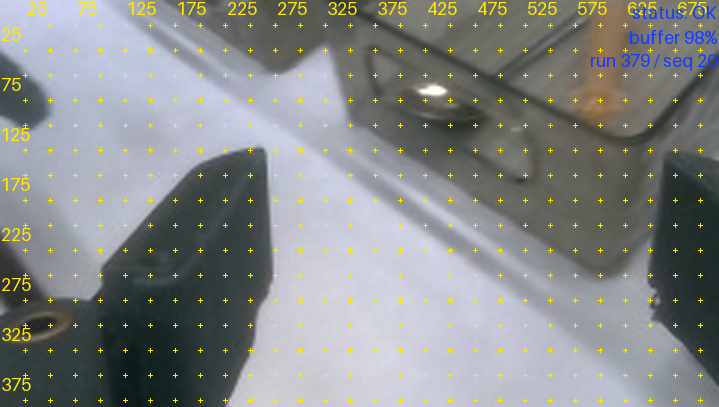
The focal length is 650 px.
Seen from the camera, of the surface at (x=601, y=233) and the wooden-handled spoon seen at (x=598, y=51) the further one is the wooden-handled spoon seen at (x=598, y=51).
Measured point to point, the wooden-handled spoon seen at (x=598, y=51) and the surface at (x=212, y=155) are 19.1 centimetres apart.
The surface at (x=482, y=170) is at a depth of 24.9 centimetres.
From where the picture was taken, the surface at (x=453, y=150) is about 25.7 centimetres away.
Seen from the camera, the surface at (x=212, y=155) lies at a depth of 31.9 centimetres.
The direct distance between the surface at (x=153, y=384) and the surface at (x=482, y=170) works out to 19.3 centimetres.
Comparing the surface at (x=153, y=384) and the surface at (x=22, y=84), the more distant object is the surface at (x=22, y=84).
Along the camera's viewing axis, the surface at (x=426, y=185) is 28.1 centimetres out.
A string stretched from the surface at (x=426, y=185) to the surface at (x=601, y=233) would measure 8.5 centimetres.
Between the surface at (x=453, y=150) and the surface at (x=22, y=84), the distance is 16.8 centimetres.
